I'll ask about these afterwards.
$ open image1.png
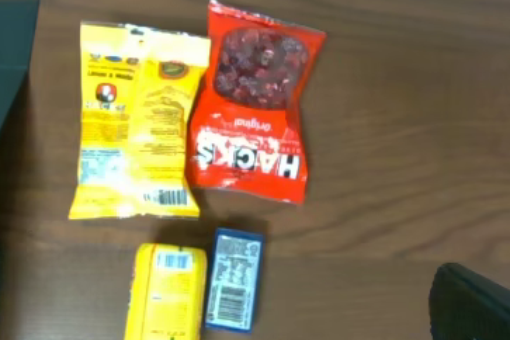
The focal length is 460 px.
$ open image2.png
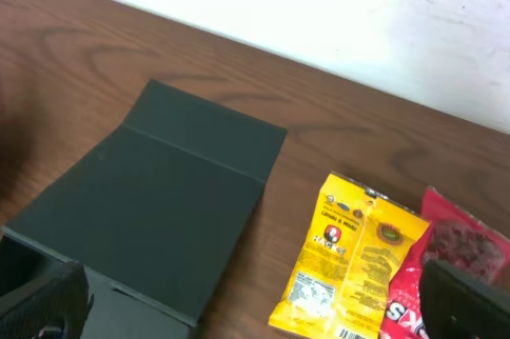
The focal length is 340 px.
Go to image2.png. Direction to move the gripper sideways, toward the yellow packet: right.
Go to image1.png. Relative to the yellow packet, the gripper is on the right.
